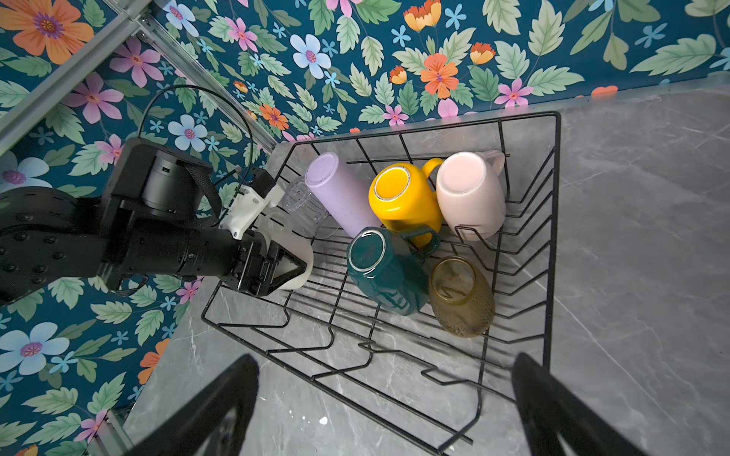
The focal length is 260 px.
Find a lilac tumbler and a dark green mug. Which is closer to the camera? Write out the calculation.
Lilac tumbler: at (333, 181), depth ≈ 35.0 cm
Dark green mug: at (386, 271), depth ≈ 26.9 cm
Comparison: 26.9 < 35.0
Closer to the camera: dark green mug
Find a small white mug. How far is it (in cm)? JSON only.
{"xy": [470, 195], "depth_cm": 27.2}
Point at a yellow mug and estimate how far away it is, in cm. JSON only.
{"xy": [404, 205], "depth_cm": 31.2}
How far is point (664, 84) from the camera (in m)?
0.38
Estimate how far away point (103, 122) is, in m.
0.55
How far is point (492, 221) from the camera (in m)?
0.31
